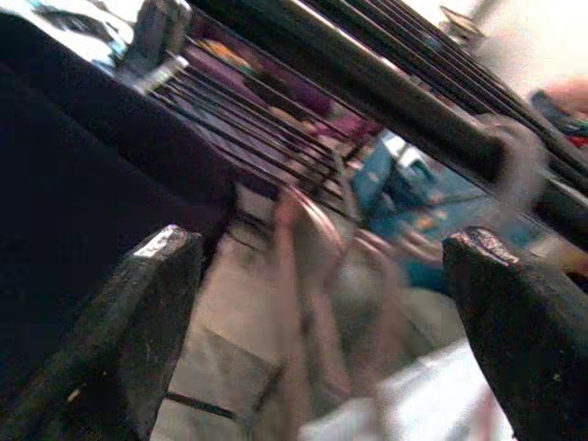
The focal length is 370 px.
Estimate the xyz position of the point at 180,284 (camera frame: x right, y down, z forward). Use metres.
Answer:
(-0.025, 0.015, 0.083)

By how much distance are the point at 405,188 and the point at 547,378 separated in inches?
35.28

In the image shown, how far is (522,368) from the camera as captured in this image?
0.068 m

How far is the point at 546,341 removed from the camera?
0.062m

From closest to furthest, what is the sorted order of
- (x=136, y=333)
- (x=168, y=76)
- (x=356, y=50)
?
1. (x=136, y=333)
2. (x=356, y=50)
3. (x=168, y=76)

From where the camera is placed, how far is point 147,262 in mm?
73

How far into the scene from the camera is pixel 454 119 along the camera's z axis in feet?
0.472

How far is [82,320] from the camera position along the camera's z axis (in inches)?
2.39

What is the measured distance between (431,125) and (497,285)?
85mm

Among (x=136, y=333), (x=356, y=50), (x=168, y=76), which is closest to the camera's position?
(x=136, y=333)

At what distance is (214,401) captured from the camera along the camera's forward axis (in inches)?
33.79

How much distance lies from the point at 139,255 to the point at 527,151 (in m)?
0.143

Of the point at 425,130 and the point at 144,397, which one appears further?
the point at 425,130

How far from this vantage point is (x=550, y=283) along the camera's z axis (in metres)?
0.067

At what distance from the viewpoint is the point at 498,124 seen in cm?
14.8

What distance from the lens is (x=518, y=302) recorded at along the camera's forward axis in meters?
0.069

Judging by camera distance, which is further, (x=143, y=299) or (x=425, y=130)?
(x=425, y=130)

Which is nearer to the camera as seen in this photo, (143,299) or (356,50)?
(143,299)

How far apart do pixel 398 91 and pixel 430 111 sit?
15mm

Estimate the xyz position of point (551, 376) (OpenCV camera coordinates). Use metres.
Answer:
(0.043, 0.027, 0.062)

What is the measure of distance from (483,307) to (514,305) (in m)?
0.011

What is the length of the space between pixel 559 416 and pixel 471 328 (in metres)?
0.025

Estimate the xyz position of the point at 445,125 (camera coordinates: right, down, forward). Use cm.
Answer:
(5.8, -3.5, 14.4)
